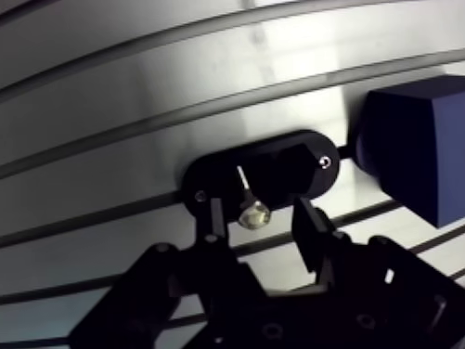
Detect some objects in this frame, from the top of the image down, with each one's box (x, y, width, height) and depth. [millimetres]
black oval plate: [180, 131, 161, 91]; 217 mm
metal key: [237, 166, 34, 64]; 180 mm

